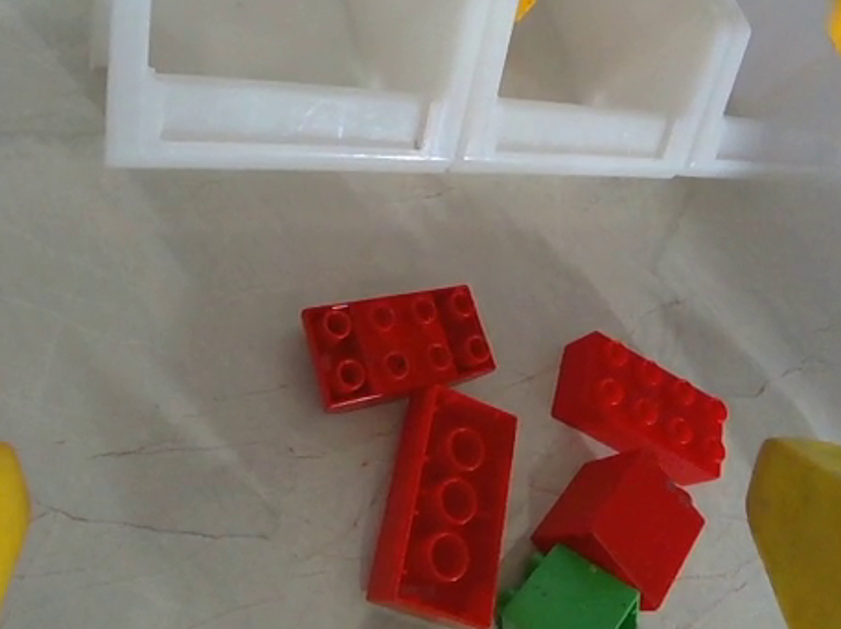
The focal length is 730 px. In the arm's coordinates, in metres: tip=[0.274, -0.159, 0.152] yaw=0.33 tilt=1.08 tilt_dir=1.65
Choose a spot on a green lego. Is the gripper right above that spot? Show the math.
Green lego: pixel (567, 606)
Going straight down, the gripper lands at: (171, 580)
Gap right in the picture ≈ 0.113 m
Gap up in the picture ≈ -0.005 m
Picture right, in the arm's axes = (cos(yaw), sin(yaw)) = (cos(0.33), sin(0.33)) = (0.946, 0.324)
Picture up, in the arm's axes = (-sin(yaw), cos(yaw)) = (-0.324, 0.946)
Move = gap right × picture right + gap up × picture up = 0.113 × (0.946, 0.324) + (-0.005) × (-0.324, 0.946) = (0.109, 0.032) m
Goal = tip + move = (0.274, -0.159) + (0.109, 0.032) = (0.383, -0.127) m
Distance to move = √(0.109² + 0.032²) = 0.114 m
Lined up (within 0.02 m)? 0.114 ≥ 0.02, so no
